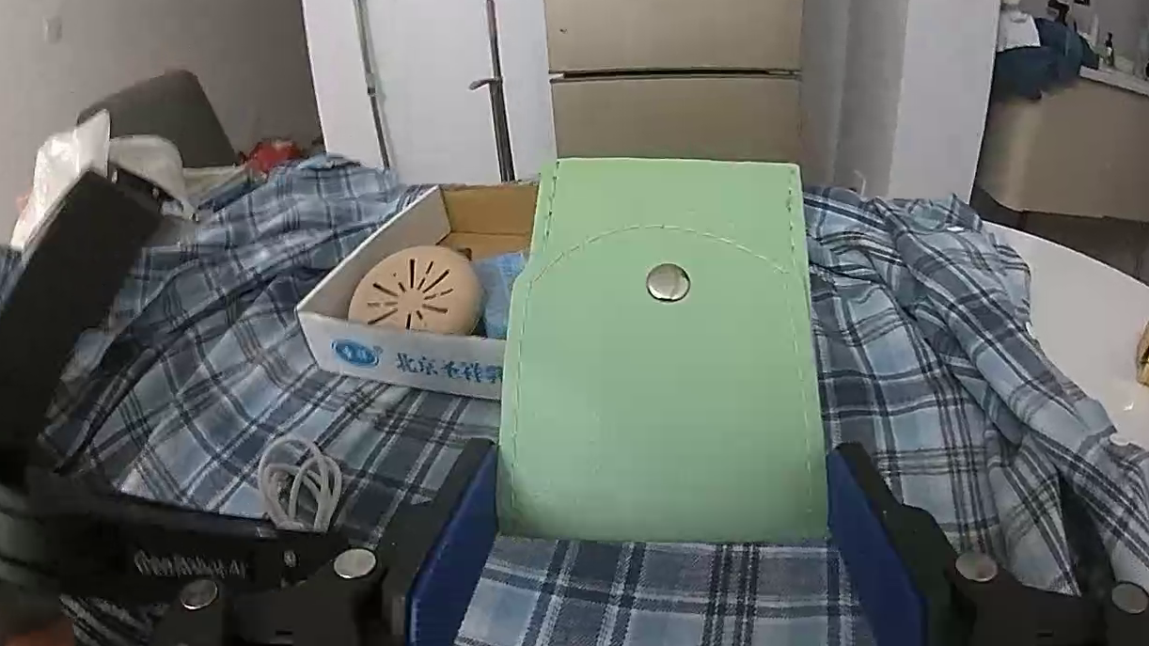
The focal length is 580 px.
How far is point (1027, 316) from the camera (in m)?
0.319
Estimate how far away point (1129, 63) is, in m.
1.353
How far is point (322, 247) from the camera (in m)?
0.386
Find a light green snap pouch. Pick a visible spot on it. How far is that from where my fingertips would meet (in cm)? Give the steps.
Where the fingertips would meet: at (663, 459), depth: about 12.9 cm
Light green snap pouch: at (662, 369), depth: about 12.4 cm
Ahead = object depth - fingertip depth = 12.4 - 12.9 = -0.5 cm
Right of the fingertips: about 0.0 cm
Down from the fingertips: about -2.2 cm
Total distance = sqrt(ahead^2 + right^2 + down^2) = sqrt((-0.5)^2 + 0.0^2 + (-2.2)^2) = 2.3 cm
